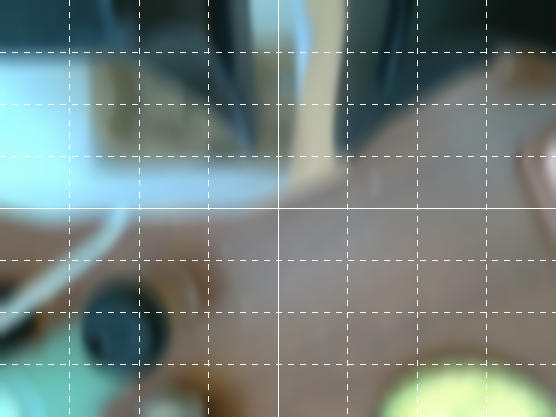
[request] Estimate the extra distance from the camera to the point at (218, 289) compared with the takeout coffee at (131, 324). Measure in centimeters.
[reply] 8.7
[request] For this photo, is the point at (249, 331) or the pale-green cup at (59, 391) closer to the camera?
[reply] pale-green cup at (59, 391)
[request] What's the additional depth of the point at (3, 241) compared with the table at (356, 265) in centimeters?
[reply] 9.9
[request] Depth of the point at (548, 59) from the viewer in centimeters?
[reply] 36.7
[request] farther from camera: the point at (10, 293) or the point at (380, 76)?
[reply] point at (10, 293)
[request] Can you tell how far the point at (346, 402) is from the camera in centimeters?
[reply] 44.6
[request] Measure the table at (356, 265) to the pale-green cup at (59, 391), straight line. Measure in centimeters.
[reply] 30.8
